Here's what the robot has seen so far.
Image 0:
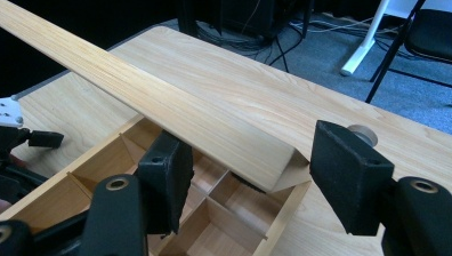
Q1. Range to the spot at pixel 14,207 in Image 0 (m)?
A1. 0.248 m.

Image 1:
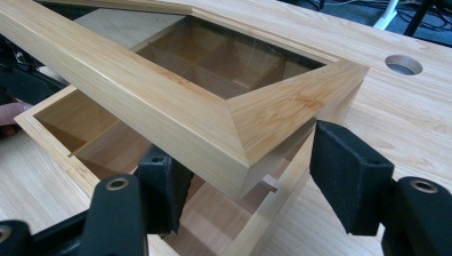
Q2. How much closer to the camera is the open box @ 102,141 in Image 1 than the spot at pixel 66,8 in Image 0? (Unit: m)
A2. 1.056 m.

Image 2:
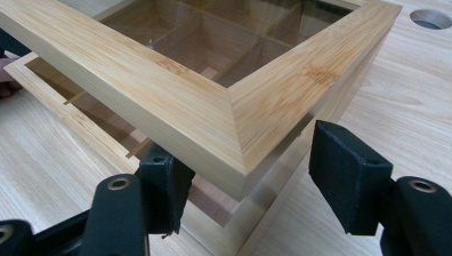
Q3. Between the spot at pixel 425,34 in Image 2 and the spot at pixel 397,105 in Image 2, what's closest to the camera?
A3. The spot at pixel 397,105 in Image 2.

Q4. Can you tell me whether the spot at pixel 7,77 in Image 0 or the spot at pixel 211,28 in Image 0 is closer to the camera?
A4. The spot at pixel 7,77 in Image 0.

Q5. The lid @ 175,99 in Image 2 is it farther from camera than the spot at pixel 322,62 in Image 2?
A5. No.

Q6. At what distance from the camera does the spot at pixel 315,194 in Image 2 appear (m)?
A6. 0.198 m.

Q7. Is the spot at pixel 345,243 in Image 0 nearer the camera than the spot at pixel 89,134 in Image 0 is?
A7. Yes.

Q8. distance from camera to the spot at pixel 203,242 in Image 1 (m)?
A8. 0.212 m.

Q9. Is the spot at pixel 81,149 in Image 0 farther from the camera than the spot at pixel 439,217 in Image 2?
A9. Yes.

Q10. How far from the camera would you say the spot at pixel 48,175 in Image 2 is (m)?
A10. 0.223 m.

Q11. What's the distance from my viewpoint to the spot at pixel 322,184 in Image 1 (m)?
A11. 0.090 m.

